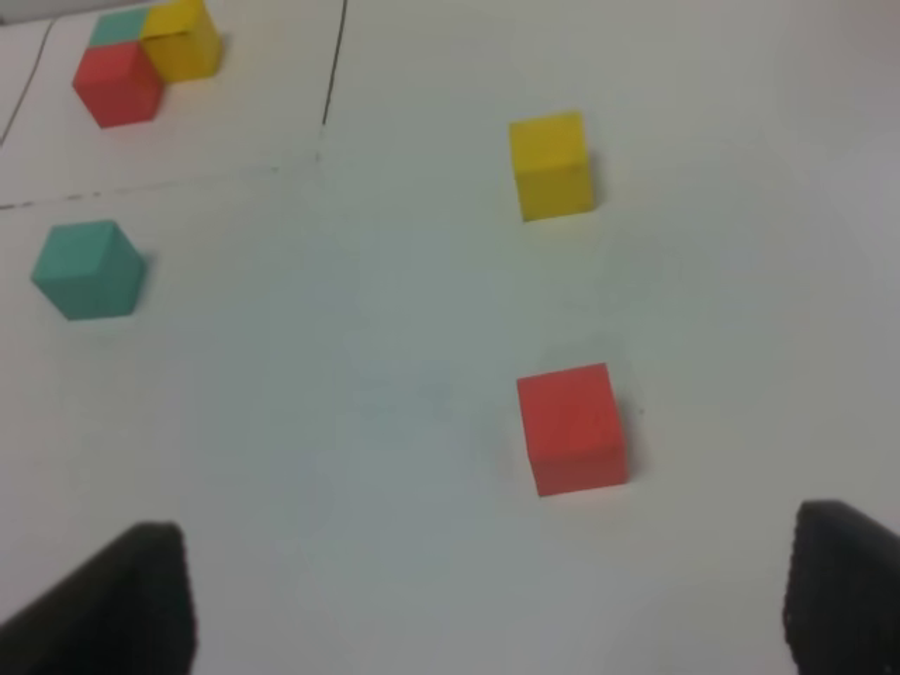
Which way the red block at (x=570, y=414) moves to reach the teal block at (x=120, y=27), left or right in the image: left.
Relative to the teal cube at (x=89, y=267), the yellow cube at (x=551, y=161) is on the right in the image.
The way the teal cube at (x=89, y=267) must go, vertically in the frame, to land at the teal block at (x=120, y=27) is up.
the depth move for the teal block at (x=120, y=27) to reach the red block at (x=570, y=414), relative to the camera, is closer
Looking at the image, the teal block at (x=120, y=27) is positioned relative to the red block at (x=570, y=414) in this vertical direction: up.
The vertical direction in the picture that takes the yellow cube at (x=551, y=161) to the teal cube at (x=89, y=267) is down.
